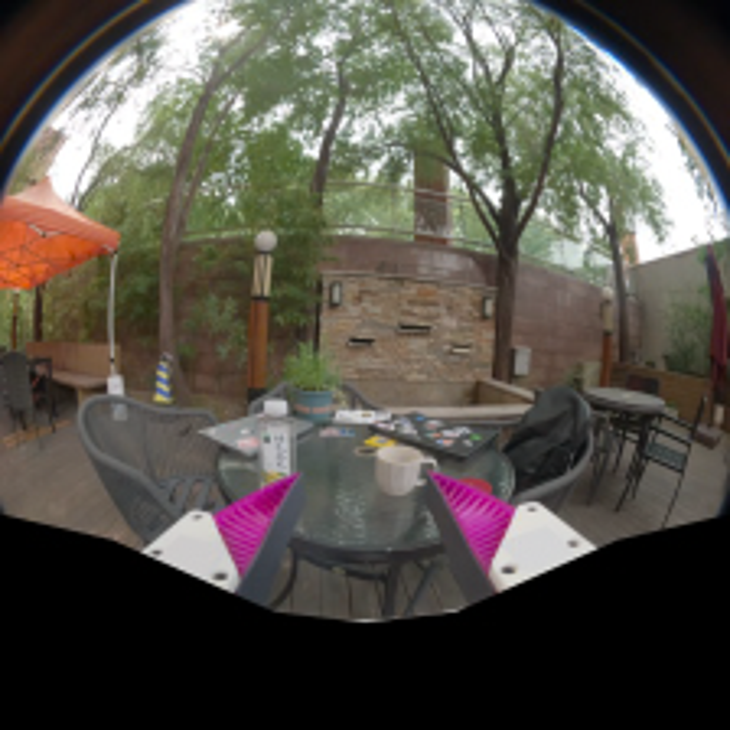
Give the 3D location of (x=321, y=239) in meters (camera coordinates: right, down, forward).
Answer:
(-0.561, -1.517, 3.231)

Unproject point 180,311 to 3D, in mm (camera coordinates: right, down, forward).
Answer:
(-2434, -683, 3103)

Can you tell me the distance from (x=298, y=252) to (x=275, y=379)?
170.0 cm

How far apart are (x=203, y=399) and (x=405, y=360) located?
2.849m

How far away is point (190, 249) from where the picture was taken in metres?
2.988

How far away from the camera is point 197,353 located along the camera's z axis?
3.231m

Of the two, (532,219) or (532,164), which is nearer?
(532,164)

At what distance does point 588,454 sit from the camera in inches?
22.21

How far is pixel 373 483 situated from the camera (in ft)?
1.930

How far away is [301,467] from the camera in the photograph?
655mm

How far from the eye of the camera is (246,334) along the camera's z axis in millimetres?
3068

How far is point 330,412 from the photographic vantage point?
1015 millimetres

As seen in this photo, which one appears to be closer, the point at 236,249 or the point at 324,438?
the point at 324,438

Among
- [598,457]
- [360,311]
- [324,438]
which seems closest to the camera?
[324,438]

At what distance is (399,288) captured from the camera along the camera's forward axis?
3852 millimetres

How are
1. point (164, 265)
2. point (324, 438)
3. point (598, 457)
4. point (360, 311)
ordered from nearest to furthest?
point (324, 438) < point (598, 457) < point (164, 265) < point (360, 311)

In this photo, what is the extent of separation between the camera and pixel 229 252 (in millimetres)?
3085

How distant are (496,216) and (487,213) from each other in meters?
0.175

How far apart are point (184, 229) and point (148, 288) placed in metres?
0.918

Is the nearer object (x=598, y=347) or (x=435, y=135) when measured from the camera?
(x=435, y=135)

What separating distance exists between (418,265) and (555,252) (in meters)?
2.817

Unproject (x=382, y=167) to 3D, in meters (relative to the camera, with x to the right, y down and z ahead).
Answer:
(0.241, -2.933, 3.530)

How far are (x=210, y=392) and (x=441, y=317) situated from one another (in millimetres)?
3364
